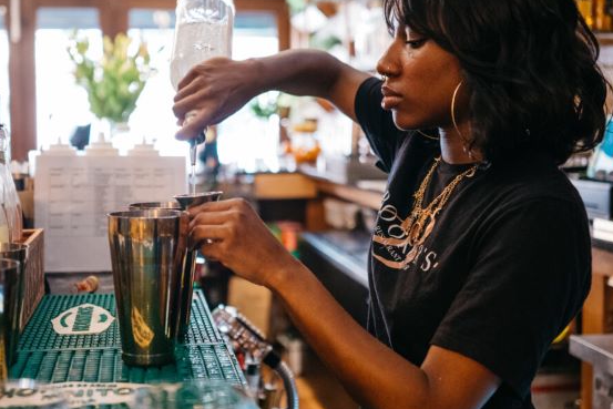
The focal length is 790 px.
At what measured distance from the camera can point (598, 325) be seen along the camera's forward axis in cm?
236

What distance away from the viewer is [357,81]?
1.69 metres

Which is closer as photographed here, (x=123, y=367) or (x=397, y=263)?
(x=123, y=367)

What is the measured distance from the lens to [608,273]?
2.24 m

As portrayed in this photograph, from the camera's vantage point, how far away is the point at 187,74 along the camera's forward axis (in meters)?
1.36

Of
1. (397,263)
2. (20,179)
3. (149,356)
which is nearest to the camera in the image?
(149,356)

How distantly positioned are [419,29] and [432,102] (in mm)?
112

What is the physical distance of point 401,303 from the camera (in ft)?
3.93

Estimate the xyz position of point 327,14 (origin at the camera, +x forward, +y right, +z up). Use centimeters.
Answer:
(579, 16, 140)

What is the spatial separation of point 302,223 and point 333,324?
14.6 feet

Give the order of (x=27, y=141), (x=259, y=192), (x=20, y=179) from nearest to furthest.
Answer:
(x=20, y=179) < (x=259, y=192) < (x=27, y=141)

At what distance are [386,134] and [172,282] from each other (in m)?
0.70

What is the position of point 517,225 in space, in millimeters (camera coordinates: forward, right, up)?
(1016, 268, -27)

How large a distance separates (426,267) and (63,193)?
985 mm

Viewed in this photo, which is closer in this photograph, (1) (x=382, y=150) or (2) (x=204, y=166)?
(1) (x=382, y=150)

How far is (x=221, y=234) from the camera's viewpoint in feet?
3.30

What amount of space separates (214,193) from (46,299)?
1.66ft

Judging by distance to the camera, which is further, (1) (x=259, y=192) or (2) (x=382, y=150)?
(1) (x=259, y=192)

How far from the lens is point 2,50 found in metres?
6.87

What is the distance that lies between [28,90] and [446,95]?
634 cm

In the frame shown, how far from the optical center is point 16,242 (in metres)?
1.37

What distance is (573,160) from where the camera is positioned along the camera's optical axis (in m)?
2.98

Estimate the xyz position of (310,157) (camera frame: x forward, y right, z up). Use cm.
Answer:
(554, 3, 33)
